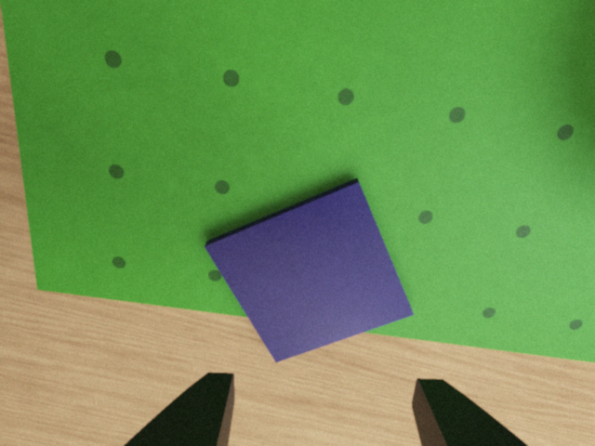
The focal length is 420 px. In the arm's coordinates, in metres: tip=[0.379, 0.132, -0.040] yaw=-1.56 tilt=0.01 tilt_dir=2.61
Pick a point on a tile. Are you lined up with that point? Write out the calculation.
Tile: at (312, 272)
Spot straight below the gripper: (317, 280)
Error right in the picture ≈ -0.002 m
Error up in the picture ≈ 0.003 m
Picture right, in the arm's axes = (cos(yaw), sin(yaw)) = (cos(-1.56), sin(-1.56)) = (0.011, -1.000)
Picture up, in the arm's axes = (-sin(yaw), cos(yaw)) = (1.000, 0.011)
Move = error right × picture right + error up × picture up = -0.002 × (0.011, -1.000) + 0.003 × (1.000, 0.011) = (0.003, 0.002) m
Goal = tip + move = (0.379, 0.132) + (0.003, 0.002) = (0.382, 0.134) m
Length of the move = √(0.003² + 0.002²) = 0.004 m
Lined up (within 0.02 m)? 0.004 < 0.02, so yes
